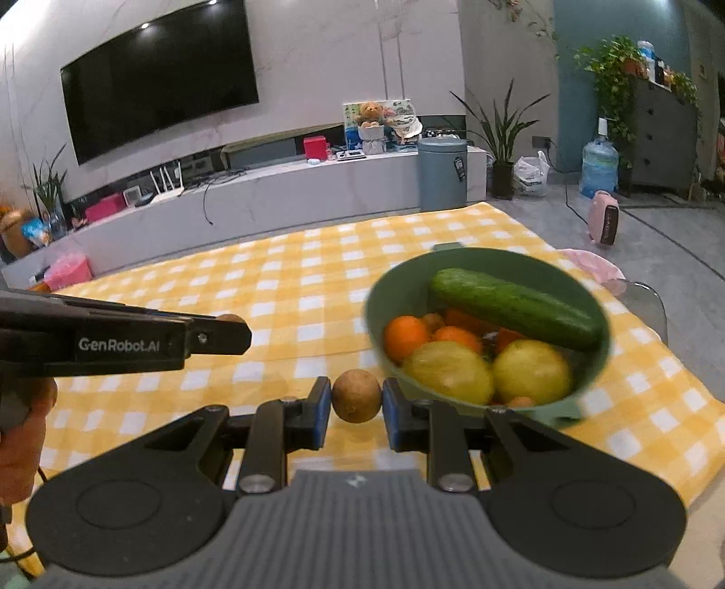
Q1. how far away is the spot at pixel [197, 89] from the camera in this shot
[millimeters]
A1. 1354 millimeters

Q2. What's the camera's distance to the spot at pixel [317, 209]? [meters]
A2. 1.700 meters

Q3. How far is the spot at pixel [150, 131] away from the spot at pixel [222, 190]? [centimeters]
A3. 60.2 centimeters

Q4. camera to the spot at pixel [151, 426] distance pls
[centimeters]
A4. 26.7 centimeters

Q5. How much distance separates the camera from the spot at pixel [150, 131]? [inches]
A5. 55.9 inches

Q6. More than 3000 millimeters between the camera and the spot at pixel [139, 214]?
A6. no

